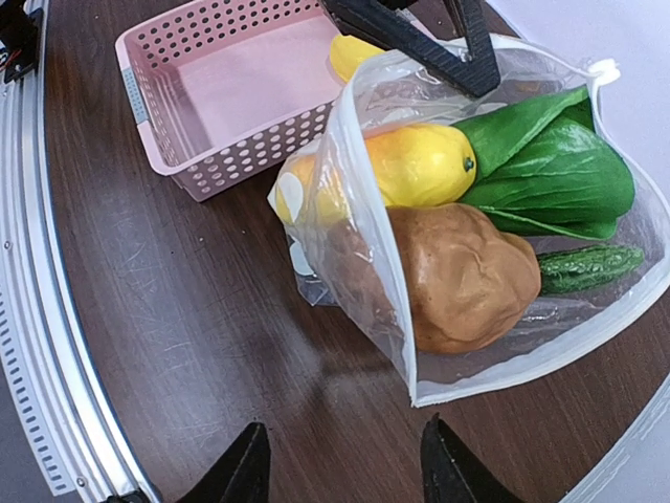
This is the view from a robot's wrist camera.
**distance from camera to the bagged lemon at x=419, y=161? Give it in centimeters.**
Somewhere near 14.4 centimeters.

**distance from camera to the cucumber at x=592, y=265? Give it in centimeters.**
Somewhere near 13.5 centimeters.

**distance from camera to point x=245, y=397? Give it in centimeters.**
Somewhere near 28.6 centimeters.

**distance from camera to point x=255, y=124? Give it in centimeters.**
Somewhere near 35.6 centimeters.

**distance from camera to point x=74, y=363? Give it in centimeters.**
Somewhere near 27.2 centimeters.

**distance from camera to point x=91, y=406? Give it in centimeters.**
Somewhere near 26.3 centimeters.

